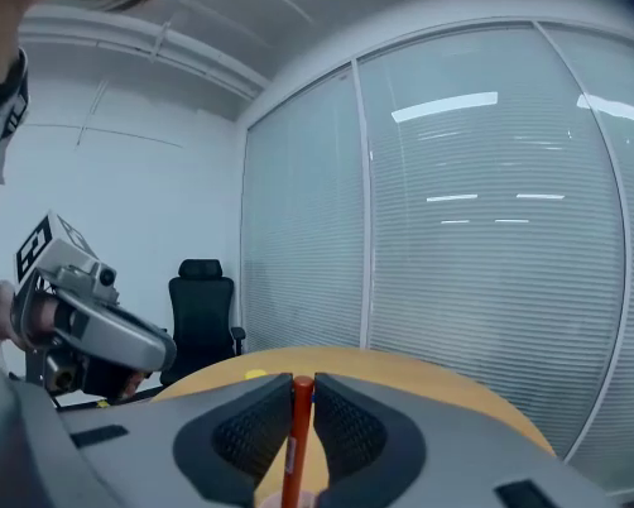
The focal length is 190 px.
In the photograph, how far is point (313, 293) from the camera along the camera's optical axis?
106.7 cm

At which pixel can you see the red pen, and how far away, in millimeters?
(297, 450), 83 millimeters

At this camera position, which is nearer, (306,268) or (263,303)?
(306,268)

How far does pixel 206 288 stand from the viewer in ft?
4.42

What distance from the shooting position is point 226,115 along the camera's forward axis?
171.7cm

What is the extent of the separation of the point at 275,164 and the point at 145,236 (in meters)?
1.15

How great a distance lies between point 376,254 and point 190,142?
187.4 cm

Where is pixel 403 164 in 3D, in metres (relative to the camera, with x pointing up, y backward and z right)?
(0.410, -0.815, 0.396)

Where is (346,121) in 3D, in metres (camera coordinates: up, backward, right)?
(0.750, -0.987, 0.176)

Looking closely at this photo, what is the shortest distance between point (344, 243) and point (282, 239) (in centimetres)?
45.4

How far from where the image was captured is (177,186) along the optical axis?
1.36m

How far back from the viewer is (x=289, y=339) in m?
1.16

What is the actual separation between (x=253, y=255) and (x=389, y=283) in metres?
1.02

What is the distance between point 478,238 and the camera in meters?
0.63

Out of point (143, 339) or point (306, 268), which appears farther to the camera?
point (306, 268)

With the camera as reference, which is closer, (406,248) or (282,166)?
(406,248)

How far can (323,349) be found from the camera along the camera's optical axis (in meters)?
0.81

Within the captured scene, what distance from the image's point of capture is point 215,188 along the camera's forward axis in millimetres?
1596
